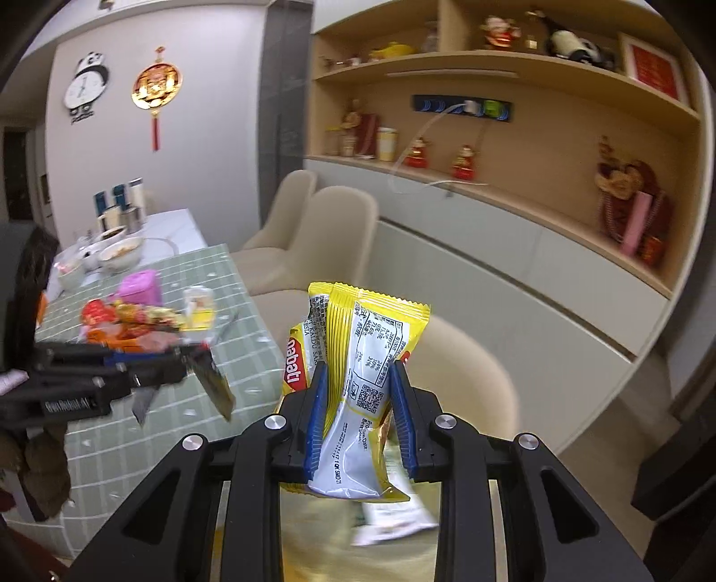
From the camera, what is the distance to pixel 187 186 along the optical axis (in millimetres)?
1706

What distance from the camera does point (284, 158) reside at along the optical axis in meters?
1.58

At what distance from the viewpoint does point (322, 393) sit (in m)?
0.10

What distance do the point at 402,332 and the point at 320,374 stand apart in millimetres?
40

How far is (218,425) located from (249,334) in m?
0.19

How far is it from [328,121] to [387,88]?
0.38 m

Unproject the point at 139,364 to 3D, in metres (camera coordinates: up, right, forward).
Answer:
(-0.041, -0.143, 0.135)

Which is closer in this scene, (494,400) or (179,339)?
(494,400)

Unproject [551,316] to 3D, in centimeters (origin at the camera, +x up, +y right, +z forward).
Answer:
(-4.2, 53.6, 63.3)

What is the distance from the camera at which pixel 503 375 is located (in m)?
0.28

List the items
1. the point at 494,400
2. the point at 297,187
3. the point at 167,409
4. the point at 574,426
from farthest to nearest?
the point at 297,187 → the point at 574,426 → the point at 167,409 → the point at 494,400

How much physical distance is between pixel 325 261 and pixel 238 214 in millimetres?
1524

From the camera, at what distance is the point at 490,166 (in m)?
0.88

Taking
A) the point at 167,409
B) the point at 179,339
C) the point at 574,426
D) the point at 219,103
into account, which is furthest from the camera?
the point at 219,103

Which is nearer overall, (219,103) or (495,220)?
(495,220)

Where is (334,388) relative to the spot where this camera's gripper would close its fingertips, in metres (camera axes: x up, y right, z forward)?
(0.001, -0.011, -0.020)

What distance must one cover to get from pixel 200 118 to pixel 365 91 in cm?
126.4

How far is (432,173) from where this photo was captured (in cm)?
97.7

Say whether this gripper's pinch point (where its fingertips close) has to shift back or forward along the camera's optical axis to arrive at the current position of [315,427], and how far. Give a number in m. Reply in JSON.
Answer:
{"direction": "back", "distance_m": 0.050}

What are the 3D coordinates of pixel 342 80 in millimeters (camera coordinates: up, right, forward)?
(1166, -86, 1115)

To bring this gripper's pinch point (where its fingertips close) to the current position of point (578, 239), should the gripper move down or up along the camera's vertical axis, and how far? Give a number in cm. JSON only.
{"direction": "up", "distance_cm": 18.9}

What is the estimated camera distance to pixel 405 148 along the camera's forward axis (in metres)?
1.17

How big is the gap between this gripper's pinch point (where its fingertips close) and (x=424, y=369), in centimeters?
21.8

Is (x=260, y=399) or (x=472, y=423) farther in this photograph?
(x=260, y=399)

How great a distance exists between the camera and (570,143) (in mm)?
607

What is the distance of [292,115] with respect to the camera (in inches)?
53.65

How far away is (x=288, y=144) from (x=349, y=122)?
434mm
